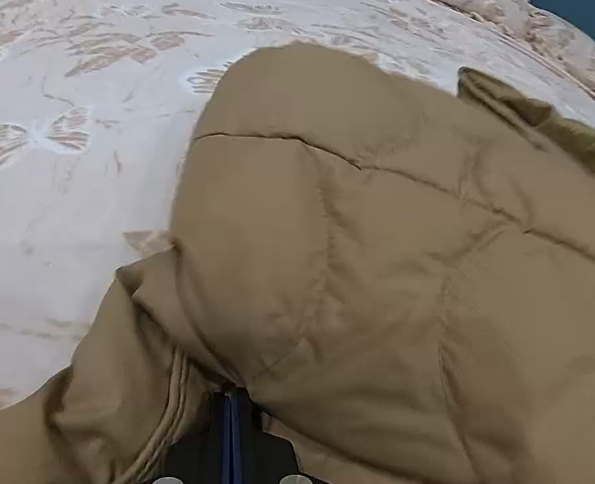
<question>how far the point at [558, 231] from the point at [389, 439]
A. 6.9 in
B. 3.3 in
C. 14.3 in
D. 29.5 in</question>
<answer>B</answer>
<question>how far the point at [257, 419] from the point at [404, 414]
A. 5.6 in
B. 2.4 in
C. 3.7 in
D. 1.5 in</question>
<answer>D</answer>
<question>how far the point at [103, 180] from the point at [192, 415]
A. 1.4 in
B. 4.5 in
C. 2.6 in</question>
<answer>B</answer>
